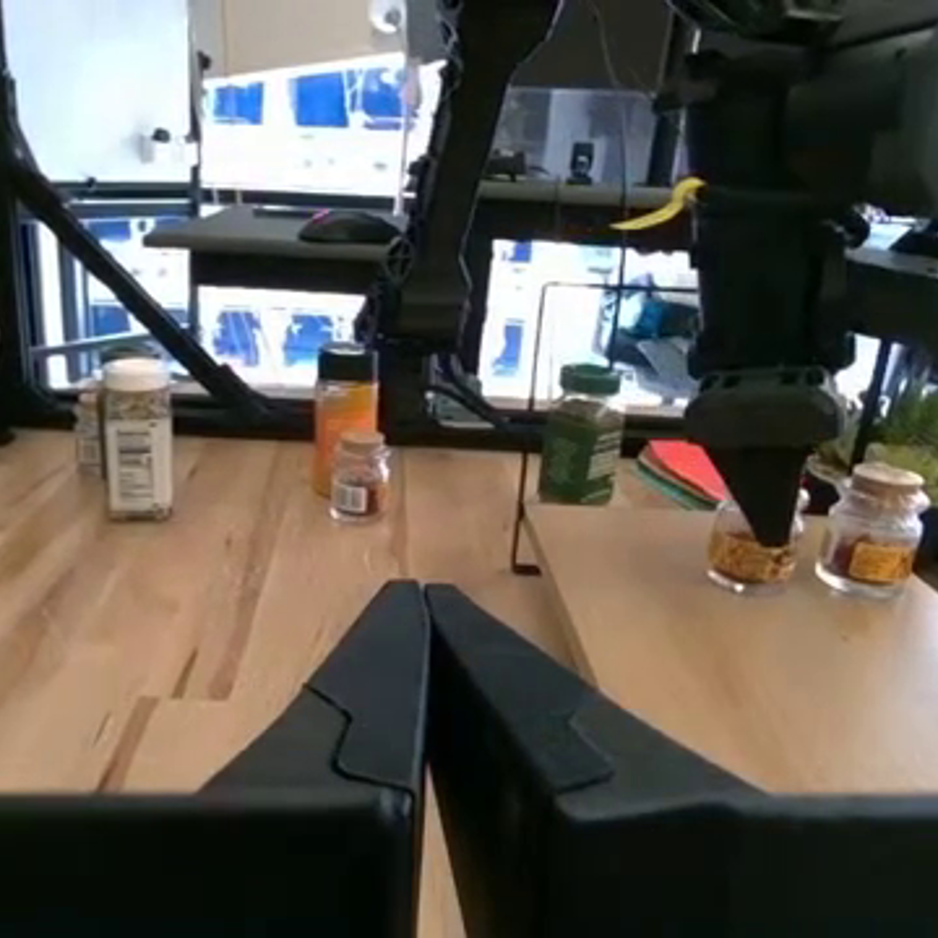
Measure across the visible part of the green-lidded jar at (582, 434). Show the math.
True size ≈ 5.3 cm
Edge pixels: (545, 429), (620, 440)
Size in pixels = √((620 − 545)² + (440 − 429)²) = 76 px
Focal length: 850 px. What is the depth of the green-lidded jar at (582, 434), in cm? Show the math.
Depth = focal length × true size ÷ size in pixels = 850 × 5.3 ÷ 76 = 59.3 cm
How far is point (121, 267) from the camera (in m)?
0.73
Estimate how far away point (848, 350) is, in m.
0.37
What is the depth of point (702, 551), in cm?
46.6
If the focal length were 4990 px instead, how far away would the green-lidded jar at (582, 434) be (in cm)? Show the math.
Depth = focal length × true size ÷ size in pixels = 4990 × 5.3 ÷ 76 = 348.0 cm
